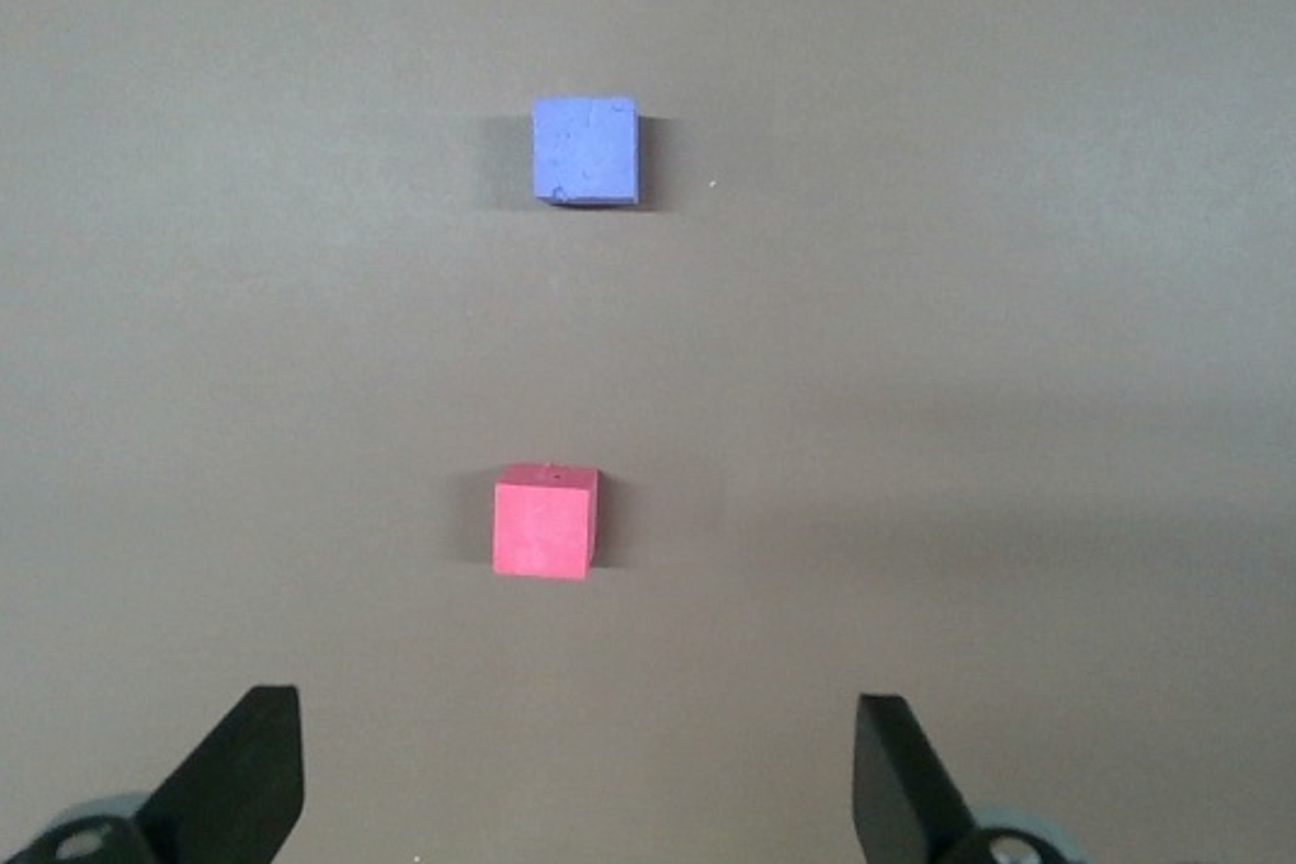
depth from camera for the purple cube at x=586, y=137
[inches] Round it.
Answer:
22 inches
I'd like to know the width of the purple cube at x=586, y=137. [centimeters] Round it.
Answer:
6 centimeters
